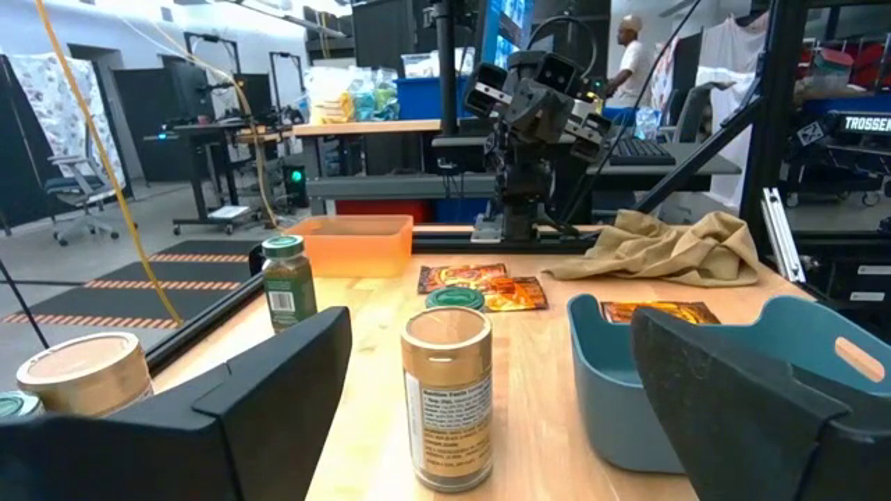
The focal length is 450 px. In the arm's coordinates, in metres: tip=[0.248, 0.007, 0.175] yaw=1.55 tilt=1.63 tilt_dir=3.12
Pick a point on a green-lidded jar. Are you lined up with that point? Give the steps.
Green-lidded jar: at (288, 287)
Going straight down, the gripper lands: below the image
Error right in the image ≈ -0.196 m
Error up in the image ≈ 0.368 m
Image right, in the arm's axes = (cos(yaw), sin(yaw)) = (cos(1.55), sin(1.55)) = (0.021, 1.000)
Image up, in the arm's axes = (-sin(yaw), cos(yaw)) = (-1.000, 0.021)
Move = error right × image right + error up × image up = -0.196 × (0.021, 1.000) + 0.368 × (-1.000, 0.021) = (-0.372, -0.188) m
Target = tip + move = (0.248, 0.007) + (-0.372, -0.188) = (-0.124, -0.181) m
Length of the move = √((-0.372)² + (-0.188)²) = 0.417 m
Lined up (within 0.02 m)? 0.417 ≥ 0.02, so no
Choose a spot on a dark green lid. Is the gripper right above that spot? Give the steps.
Dark green lid: at (283, 245)
Going straight down, the gripper lands: below the image
Error right in the image ≈ -0.196 m
Error up in the image ≈ 0.373 m
Image right, in the arm's axes = (cos(yaw), sin(yaw)) = (cos(1.55), sin(1.55)) = (0.021, 1.000)
Image up, in the arm's axes = (-sin(yaw), cos(yaw)) = (-1.000, 0.021)
Move = error right × image right + error up × image up = -0.196 × (0.021, 1.000) + 0.373 × (-1.000, 0.021) = (-0.377, -0.188) m
Target = tip + move = (0.248, 0.007) + (-0.377, -0.188) = (-0.129, -0.181) m
Length of the move = √((-0.377)² + (-0.188)²) = 0.421 m
Lined up (within 0.02 m)? 0.421 ≥ 0.02, so no
